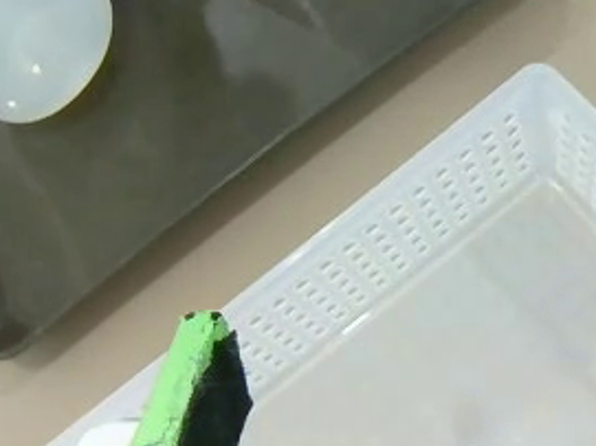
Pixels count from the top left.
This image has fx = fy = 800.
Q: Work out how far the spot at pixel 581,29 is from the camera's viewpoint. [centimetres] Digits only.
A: 38.2
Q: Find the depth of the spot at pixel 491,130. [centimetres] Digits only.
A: 31.7
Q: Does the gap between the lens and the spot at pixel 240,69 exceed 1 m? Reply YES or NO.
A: NO
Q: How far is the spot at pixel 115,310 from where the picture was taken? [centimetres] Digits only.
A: 42.0
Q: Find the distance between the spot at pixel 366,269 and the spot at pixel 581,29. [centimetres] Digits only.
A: 17.0
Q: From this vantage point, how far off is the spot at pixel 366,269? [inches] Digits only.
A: 13.5
